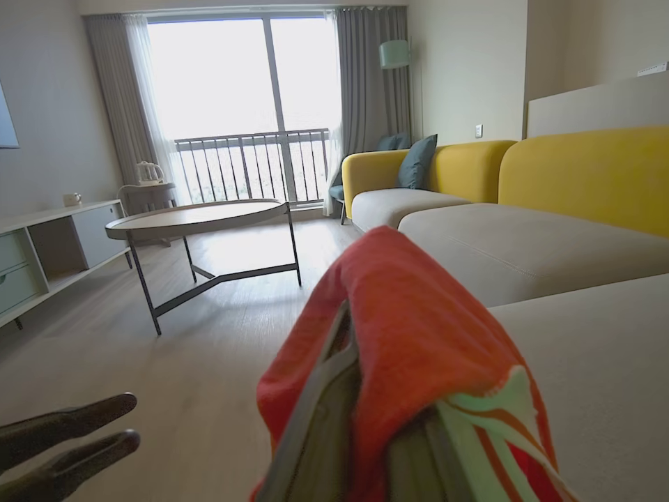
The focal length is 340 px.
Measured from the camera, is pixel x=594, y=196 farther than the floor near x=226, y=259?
no
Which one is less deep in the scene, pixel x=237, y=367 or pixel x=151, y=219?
pixel x=237, y=367
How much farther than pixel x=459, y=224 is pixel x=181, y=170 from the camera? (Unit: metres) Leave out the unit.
2.23
